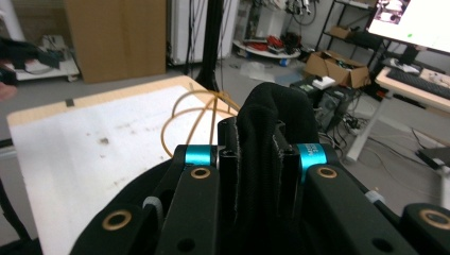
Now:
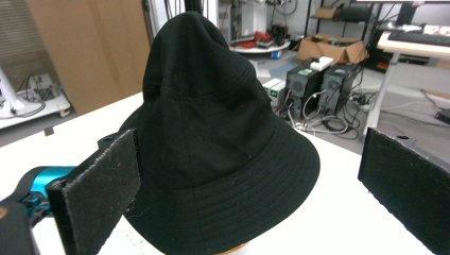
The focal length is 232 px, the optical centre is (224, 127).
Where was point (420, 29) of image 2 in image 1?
[418, 72]
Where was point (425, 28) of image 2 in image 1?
[422, 71]
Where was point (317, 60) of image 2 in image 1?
[320, 78]
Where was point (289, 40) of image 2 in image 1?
[299, 51]
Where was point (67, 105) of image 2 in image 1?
[76, 71]
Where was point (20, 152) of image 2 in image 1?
[46, 118]
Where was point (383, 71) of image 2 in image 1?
[379, 100]
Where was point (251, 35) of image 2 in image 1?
[264, 38]
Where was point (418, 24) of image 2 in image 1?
[418, 66]
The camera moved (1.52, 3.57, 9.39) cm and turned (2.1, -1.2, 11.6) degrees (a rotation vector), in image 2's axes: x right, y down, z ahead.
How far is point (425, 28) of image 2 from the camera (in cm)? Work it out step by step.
In image 1: (422, 71)
Lens distortion: small
Without the rotation = (422, 71) rotated by (-2.1, 1.2, -11.6) degrees = (414, 40)
Parallax in y = 40 - 28 = 12 px
Pixels from centre = 40 - 127 = -87 px
Depth = (focal length * move down - pixels from centre * move ahead) / parallax = (232 * 3.57 - (-87) * 9.39) / 12 = (828.24 - (-816.93)) / 12 = 1645.17 / 12 = 137.1 cm
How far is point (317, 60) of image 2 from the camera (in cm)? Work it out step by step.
In image 1: (320, 78)
Lens distortion: small
Without the rotation = (320, 78) rotated by (-2.1, 1.2, -11.6) degrees = (314, 68)
Parallax in y = 68 - 60 = 8 px, too small to triangulate
Depth ≈ 172.3 cm
